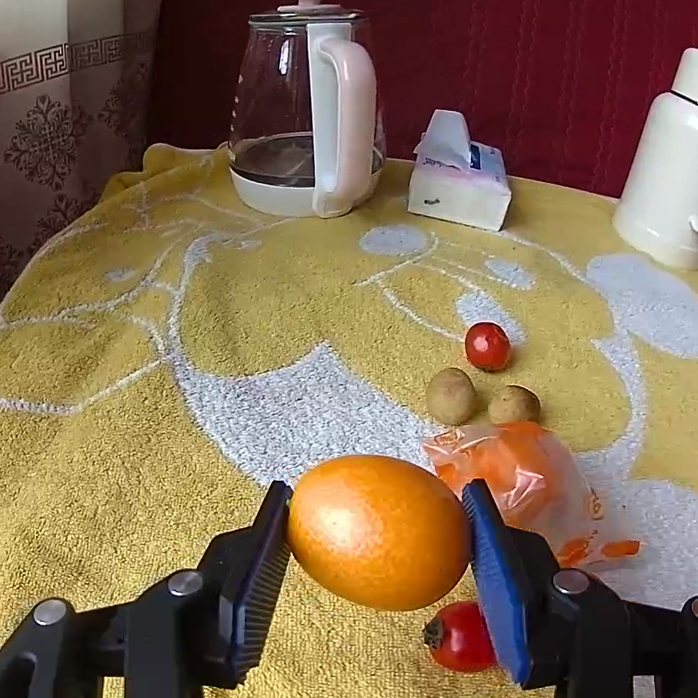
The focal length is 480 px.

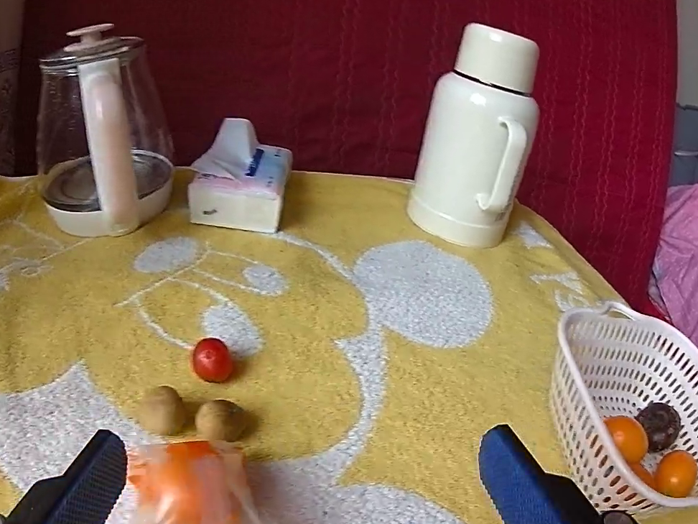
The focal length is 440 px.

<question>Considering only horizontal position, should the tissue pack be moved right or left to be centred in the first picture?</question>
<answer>Left.</answer>
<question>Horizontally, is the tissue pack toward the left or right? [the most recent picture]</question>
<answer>Left.</answer>
